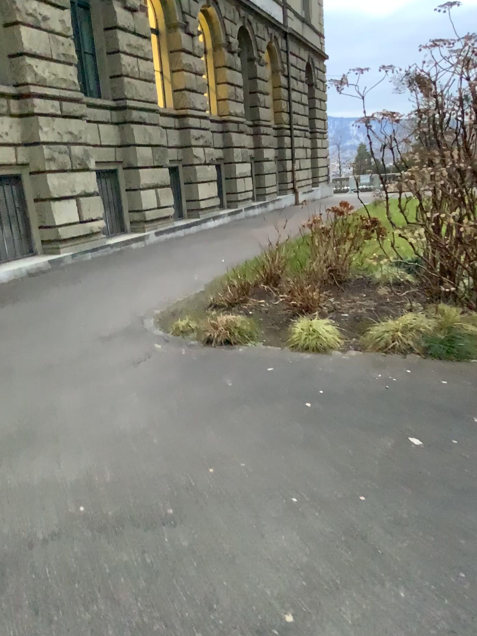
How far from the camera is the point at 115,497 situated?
2.72 metres

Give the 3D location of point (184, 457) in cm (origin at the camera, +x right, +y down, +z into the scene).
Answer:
(-30, 78, 305)

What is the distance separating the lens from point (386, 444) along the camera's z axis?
3.04m

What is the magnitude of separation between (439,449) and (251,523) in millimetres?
1167

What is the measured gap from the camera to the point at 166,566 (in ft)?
7.29

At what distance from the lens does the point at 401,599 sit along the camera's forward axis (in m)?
1.99

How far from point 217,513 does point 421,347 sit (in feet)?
8.28

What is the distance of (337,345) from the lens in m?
4.63

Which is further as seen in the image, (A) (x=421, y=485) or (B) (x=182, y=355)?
(B) (x=182, y=355)

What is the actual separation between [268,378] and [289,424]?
0.78 meters

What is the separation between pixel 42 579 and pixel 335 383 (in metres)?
2.37

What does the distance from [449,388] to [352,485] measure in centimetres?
139

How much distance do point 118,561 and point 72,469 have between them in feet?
2.86

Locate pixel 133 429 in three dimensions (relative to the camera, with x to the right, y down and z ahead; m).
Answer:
(-0.66, 0.70, 3.43)

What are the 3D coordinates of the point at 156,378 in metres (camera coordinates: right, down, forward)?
(-0.64, 0.47, 4.26)

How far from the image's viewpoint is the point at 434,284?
463 cm

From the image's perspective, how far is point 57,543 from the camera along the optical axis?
240 centimetres

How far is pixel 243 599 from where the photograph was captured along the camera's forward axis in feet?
6.66

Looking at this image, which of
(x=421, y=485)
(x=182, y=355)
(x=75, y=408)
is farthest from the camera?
(x=182, y=355)

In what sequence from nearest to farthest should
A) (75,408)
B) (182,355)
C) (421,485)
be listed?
(421,485)
(75,408)
(182,355)

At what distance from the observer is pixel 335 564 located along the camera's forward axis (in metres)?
2.18
